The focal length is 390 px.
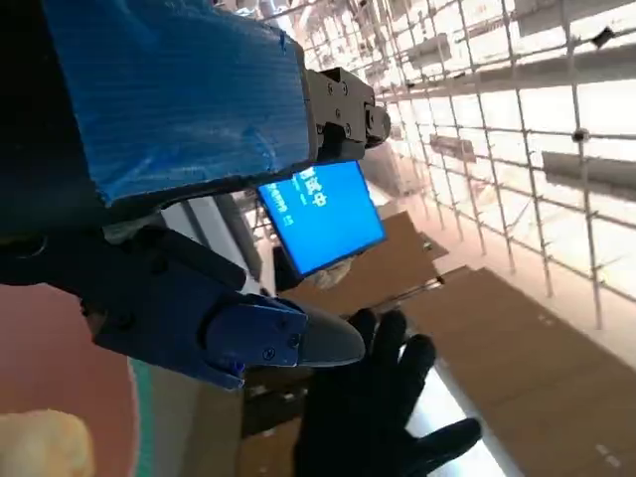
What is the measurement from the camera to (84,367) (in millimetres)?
300

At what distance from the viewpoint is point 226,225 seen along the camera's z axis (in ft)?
3.817

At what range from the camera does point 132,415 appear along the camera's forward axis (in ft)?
0.951

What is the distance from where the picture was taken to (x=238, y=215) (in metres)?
1.288
